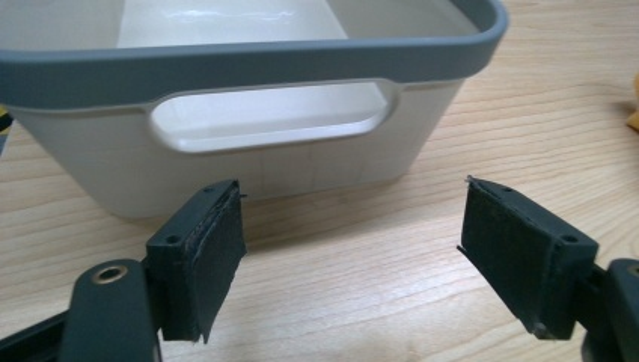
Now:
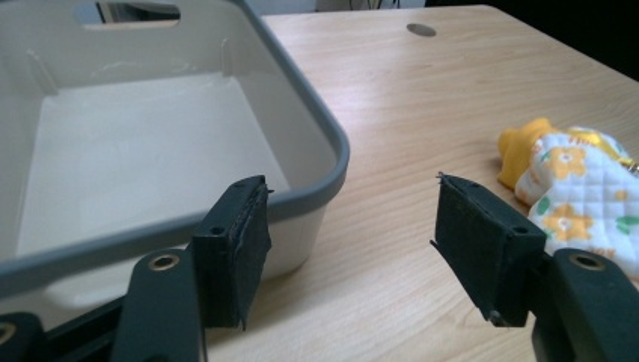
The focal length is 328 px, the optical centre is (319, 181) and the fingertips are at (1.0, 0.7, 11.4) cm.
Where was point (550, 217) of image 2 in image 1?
out of view
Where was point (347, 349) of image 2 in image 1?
[450, 271]
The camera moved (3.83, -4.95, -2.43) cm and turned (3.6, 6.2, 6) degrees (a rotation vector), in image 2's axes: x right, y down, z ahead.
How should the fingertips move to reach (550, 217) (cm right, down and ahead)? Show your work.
Same point in image 1: out of view, so can't triangulate
Depth ~ 22.9 cm
Right of the camera ~ 16.3 cm
Down from the camera ~ 2.6 cm
Offset = (right, down, depth) - fingertips = (16.3, 2.6, 22.9) - (1.0, 0.7, 11.4) = (15.3, 1.9, 11.5) cm
Is that point where the fingertips would close? no
